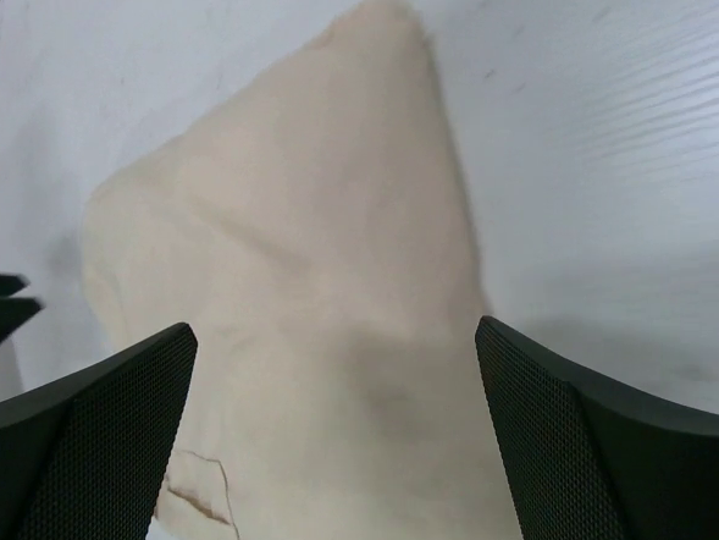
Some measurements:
<question>What depth does the camera see the spot at x=219, y=81 at in inches? Reply in plain English.</question>
<answer>Roughly 12.0 in from the viewpoint.</answer>
<question>depth of the spot at x=121, y=150
In inches, please. Reply in plain English.</question>
<answer>15.5 in.</answer>
<question>Camera-to-spot at x=411, y=420 range in inches? Reply in plain English.</question>
<answer>The spot at x=411, y=420 sits about 8.2 in away.</answer>
<question>the depth at the spot at x=16, y=386 in inches? Reply in plain English.</question>
<answer>28.9 in, roughly.</answer>
<question>Is the spot at x=630, y=431 nearer than 1 in to the camera or not? True or false?</question>
<answer>false</answer>
<question>is the spot at x=410, y=58 closer than 5.2 in to the camera
True or false?</question>
<answer>false</answer>
